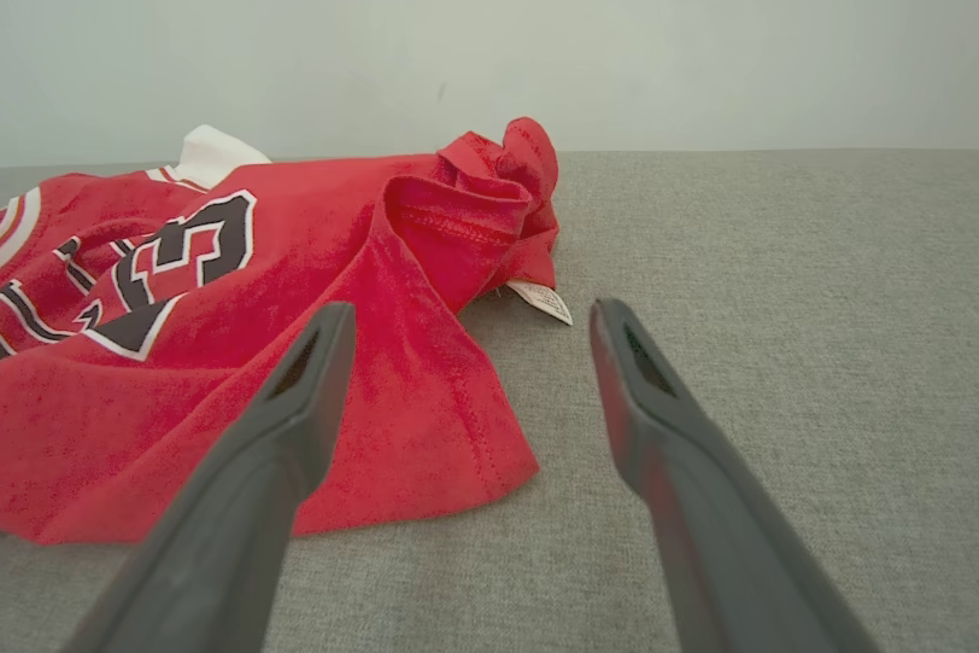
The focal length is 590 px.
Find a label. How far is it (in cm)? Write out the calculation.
Position in the image: (543, 301)
Opposite edges: (511, 281), (571, 313)
Size in pixels = sqrt((571 - 511)**2 + (313 - 281)**2) = 68 px
Physical size ~ 2.9 cm
Depth = focal length * physical size / size in pixels = 590 * 2.9 / 68 = 25.2 cm
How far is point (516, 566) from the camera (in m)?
0.174
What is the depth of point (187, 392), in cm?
18.8
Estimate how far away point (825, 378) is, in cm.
21.6
